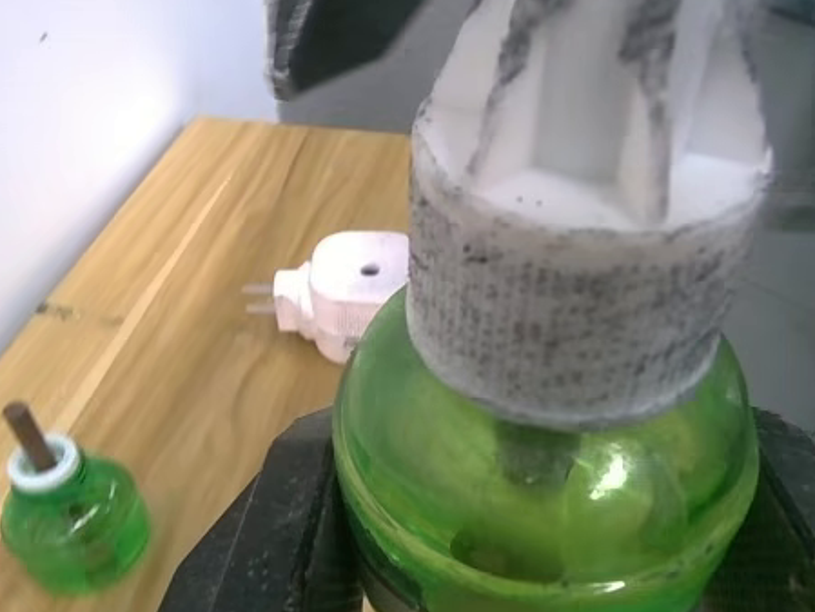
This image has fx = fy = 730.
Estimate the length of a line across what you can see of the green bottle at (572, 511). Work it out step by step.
True size ≈ 3.7 cm
Edges: (341, 476), (732, 536)
Apparent size = √((732 − 341)² + (536 − 476)²) = 396 px
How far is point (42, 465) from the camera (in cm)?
23.7
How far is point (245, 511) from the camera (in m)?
0.068
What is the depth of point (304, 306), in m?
0.341
